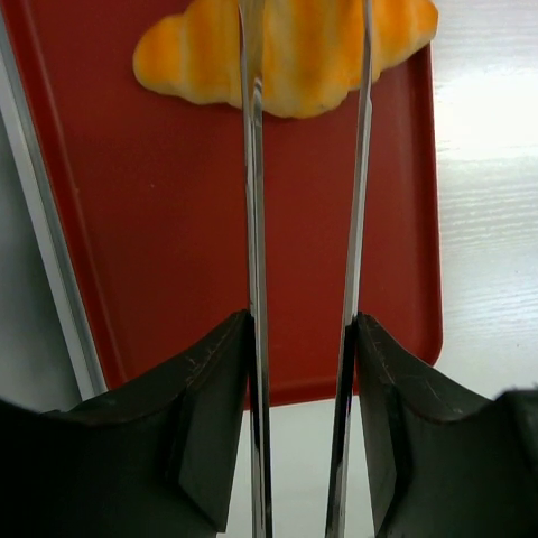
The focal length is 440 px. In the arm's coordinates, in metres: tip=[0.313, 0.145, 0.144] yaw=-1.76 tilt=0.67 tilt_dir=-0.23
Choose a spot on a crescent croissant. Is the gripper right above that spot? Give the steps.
Crescent croissant: pixel (187, 53)
Spot straight below the gripper: (304, 257)
Offset right in the image ≈ -0.056 m
Offset up in the image ≈ 0.109 m
Image right, in the arm's axes = (cos(yaw), sin(yaw)) = (cos(-1.76), sin(-1.76)) = (-0.188, -0.982)
Image up, in the arm's axes = (-sin(yaw), cos(yaw)) = (0.982, -0.188)
Move = offset right · image right + offset up · image up = -0.056 · (-0.188, -0.982) + 0.109 · (0.982, -0.188) = (0.118, 0.035) m
Goal = tip + move = (0.313, 0.145) + (0.118, 0.035) = (0.431, 0.180) m
Length of the move = √(0.118² + 0.035²) = 0.123 m
Lined up (within 0.02 m)? 0.123 ≥ 0.02, so no
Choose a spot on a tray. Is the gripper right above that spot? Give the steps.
Tray: pixel (145, 165)
Spot straight below the gripper: (304, 257)
Offset right in the image ≈ -0.092 m
Offset up in the image ≈ 0.057 m
Image right, in the arm's axes = (cos(yaw), sin(yaw)) = (cos(-1.76), sin(-1.76)) = (-0.188, -0.982)
Image up, in the arm's axes = (-sin(yaw), cos(yaw)) = (0.982, -0.188)
Move = offset right · image right + offset up · image up = -0.092 · (-0.188, -0.982) + 0.057 · (0.982, -0.188) = (0.073, 0.080) m
Goal = tip + move = (0.313, 0.145) + (0.073, 0.080) = (0.386, 0.225) m
Length of the move = √(0.073² + 0.080²) = 0.108 m
Lined up (within 0.02 m)? 0.108 ≥ 0.02, so no
